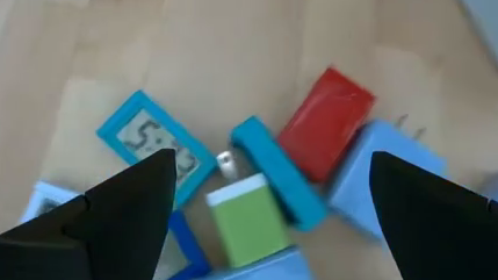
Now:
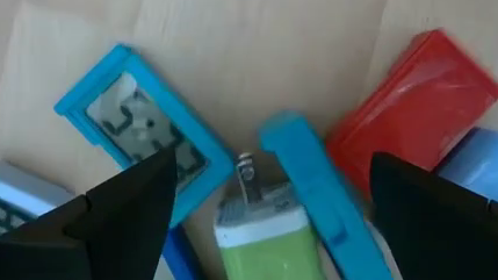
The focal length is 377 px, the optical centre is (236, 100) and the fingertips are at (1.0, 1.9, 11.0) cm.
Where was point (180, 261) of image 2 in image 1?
[183, 233]
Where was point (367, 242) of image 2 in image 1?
[307, 191]
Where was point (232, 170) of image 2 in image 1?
[215, 165]
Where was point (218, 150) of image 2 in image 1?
[205, 154]
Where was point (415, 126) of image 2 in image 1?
[326, 122]
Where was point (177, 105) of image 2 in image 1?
[175, 127]
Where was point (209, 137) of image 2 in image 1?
[198, 146]
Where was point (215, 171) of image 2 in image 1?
[204, 168]
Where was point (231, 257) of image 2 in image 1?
[219, 211]
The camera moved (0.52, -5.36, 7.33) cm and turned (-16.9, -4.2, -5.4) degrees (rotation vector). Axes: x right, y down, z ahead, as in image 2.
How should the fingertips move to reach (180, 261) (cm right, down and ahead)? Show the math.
Match in image 1: (183, 233)
Lens distortion: small
Corrected for the turn = (183, 233) rotated by (16.9, 4.2, 5.4) degrees = (207, 112)
Parallax in y = 112 - 261 = -149 px
Pixels from centre = 112 - 100 = 12 px
Depth = (focal length · move down - pixels from centre · move ahead) / parallax = (377 · (-5.36) - 12 · 7.33) / (-149) = (-2020.72 - 87.96) / (-149) = -2108.68 / (-149) = 14.2 cm
Right of the camera = (x - centre x) · depth / focal length = (180 - 236) · 14.2 / 377 = -2.1 cm
Down from the camera = (y - centre y) · depth / focal length = (261 - 100) · 14.2 / 377 = 6.1 cm
From the fingertips = (right, down, depth) - fingertips = (-2.1, 6.1, 14.2) - (1.0, 1.9, 11.0) = (-3.1, 4.2, 3.2) cm
Would closing now pinch that exact spot? no
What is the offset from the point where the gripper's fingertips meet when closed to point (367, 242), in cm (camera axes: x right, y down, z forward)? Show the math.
Match in image 1: (307, 191)
Lens distortion: small
Corrected for the turn = (307, 191) rotated by (16.9, 4.2, 5.4) degrees = (330, 86)
Parallax in y = 86 - 242 = -156 px
Pixels from centre = 86 - 100 = -14 px
Depth = (focal length · move down - pixels from centre · move ahead) / parallax = (377 · (-5.36) - (-14) · 7.33) / (-156) = (-2020.72 - (-102.62)) / (-156) = -1918.1 / (-156) = 12.3 cm
Right of the camera = (x - centre x) · depth / focal length = (367 - 236) · 12.3 / 377 = 4.3 cm
Down from the camera = (y - centre y) · depth / focal length = (242 - 100) · 12.3 / 377 = 4.6 cm
From the fingertips = (right, down, depth) - fingertips = (4.3, 4.6, 12.3) - (1.0, 1.9, 11.0) = (3.3, 2.7, 1.3) cm
Would closing now pinch that exact spot? no
